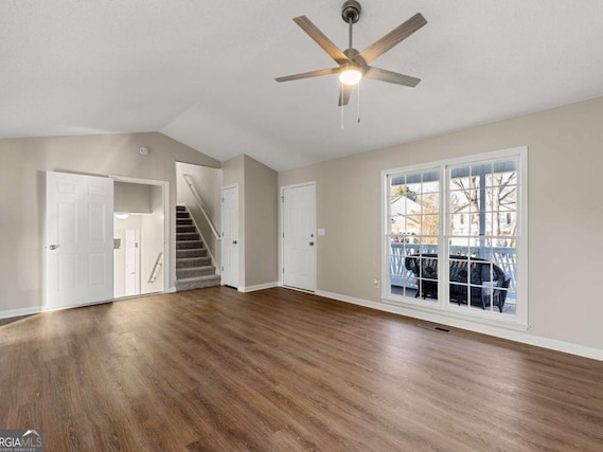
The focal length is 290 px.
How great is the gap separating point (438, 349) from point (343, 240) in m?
2.41

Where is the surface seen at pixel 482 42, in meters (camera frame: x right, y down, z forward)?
(1.49, -1.50, 2.35)

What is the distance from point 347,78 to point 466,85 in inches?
60.7

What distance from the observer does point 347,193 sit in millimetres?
5019

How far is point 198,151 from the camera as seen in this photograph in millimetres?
6176

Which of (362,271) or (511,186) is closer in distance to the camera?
(511,186)

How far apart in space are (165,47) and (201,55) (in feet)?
1.26

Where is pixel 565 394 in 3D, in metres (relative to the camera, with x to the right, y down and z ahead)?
(2.03, 1.30, 2.17)

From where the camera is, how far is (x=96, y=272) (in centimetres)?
494

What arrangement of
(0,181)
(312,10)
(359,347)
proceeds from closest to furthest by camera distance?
1. (312,10)
2. (359,347)
3. (0,181)

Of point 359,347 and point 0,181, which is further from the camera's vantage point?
point 0,181

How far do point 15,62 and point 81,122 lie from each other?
6.43 ft

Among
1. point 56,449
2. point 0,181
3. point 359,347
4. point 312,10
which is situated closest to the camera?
point 56,449

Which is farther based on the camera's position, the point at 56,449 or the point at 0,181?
the point at 0,181

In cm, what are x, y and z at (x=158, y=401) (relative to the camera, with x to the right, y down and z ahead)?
(-104, 129, 222)

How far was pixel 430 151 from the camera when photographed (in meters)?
3.94

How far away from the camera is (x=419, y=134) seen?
154 inches

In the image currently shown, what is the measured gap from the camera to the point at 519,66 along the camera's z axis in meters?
2.50

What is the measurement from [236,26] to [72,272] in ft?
14.5

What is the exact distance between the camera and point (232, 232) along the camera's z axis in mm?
6227

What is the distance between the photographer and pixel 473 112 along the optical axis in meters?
3.25

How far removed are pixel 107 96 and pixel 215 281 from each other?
4.06m

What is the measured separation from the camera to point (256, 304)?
4.91 m
